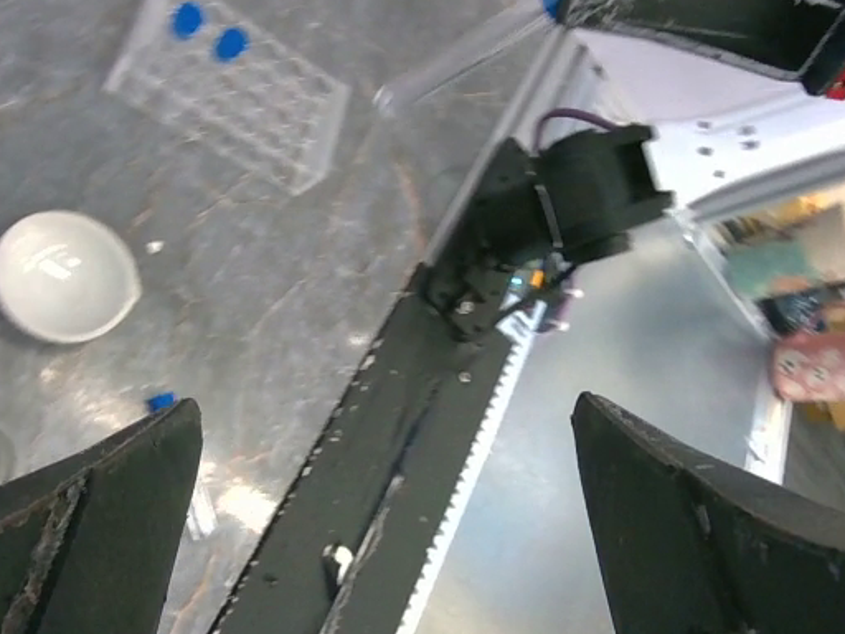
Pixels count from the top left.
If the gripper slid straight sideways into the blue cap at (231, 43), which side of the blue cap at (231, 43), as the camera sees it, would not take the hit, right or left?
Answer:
left
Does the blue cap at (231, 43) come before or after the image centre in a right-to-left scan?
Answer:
after
